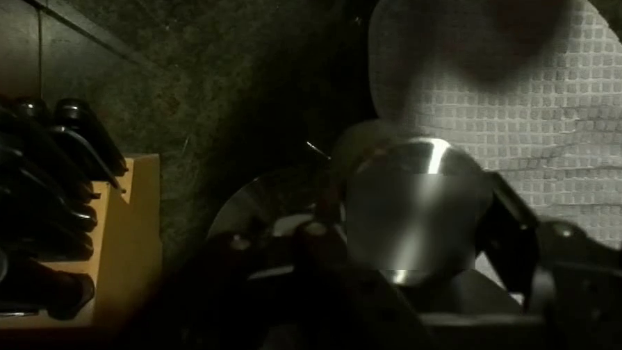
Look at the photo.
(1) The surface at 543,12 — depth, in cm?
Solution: Close to 52.1 cm.
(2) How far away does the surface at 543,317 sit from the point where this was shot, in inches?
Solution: Somewhere near 4.0 in.
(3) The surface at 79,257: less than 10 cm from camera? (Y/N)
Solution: N
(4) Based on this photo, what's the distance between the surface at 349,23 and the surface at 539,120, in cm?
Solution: They're about 22.5 cm apart.
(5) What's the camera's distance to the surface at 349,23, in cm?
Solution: The depth is 51.8 cm.
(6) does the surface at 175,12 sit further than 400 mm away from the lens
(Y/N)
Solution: Y
